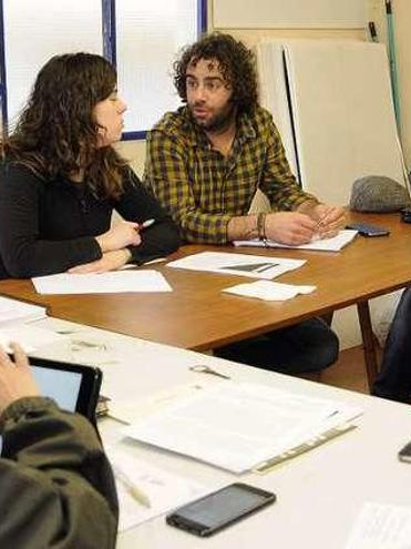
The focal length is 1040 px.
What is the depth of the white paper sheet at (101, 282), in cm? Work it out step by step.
Opposite edges: (32, 284), (167, 280)
True size parallel to the image plane ≈ 33.5 cm
Size in pixels = √((167 − 32)² + (284 − 280)²) = 135 px
Distance from the camera = focal length × true size / size in pixels = 1040 × 33.5 / 135 = 258.1 cm
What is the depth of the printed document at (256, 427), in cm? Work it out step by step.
Opposite edges: (123, 432), (360, 411)
True size parallel to the image plane ≈ 36.5 cm
Size in pixels = √((360 − 123)² + (432 − 411)²) = 238 px
Distance from the camera = focal length × true size / size in pixels = 1040 × 36.5 / 238 = 159.5 cm
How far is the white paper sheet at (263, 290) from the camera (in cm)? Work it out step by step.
Opposite edges: (222, 290), (315, 286)
True size parallel to the image plane ≈ 22.5 cm
Size in pixels = √((315 − 222)² + (290 − 286)²) = 93 px
Distance from the camera = focal length × true size / size in pixels = 1040 × 22.5 / 93 = 251.6 cm
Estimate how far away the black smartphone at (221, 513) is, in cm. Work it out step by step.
Opposite edges: (179, 529), (265, 489)
True size parallel to the image plane ≈ 12.1 cm
Size in pixels = √((265 − 179)² + (529 − 489)²) = 95 px
Distance from the camera = focal length × true size / size in pixels = 1040 × 12.1 / 95 = 132.5 cm
